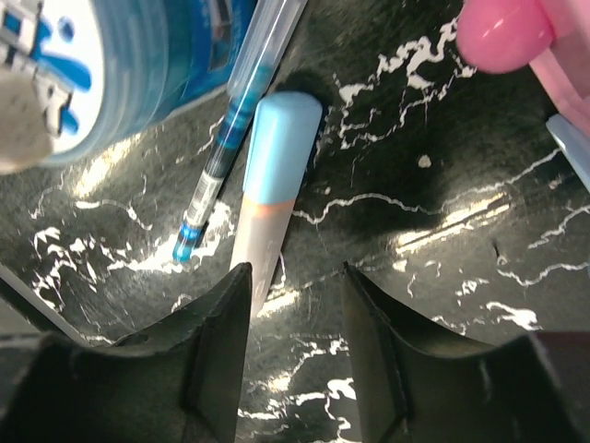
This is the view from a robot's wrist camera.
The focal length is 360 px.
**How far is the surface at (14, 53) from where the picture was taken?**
Approx. 7.7 cm.

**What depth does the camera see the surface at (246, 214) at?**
Approx. 14.3 cm.

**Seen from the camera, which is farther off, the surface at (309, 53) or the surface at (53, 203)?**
The surface at (53, 203).

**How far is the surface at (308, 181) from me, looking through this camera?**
Approx. 15.1 cm.

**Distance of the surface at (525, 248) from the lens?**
Approx. 13.7 cm.

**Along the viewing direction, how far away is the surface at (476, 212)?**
Approx. 13.6 cm.

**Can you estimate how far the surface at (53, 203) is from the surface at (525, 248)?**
Approx. 24.3 cm.

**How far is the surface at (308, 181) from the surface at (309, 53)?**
Approx. 4.9 cm.

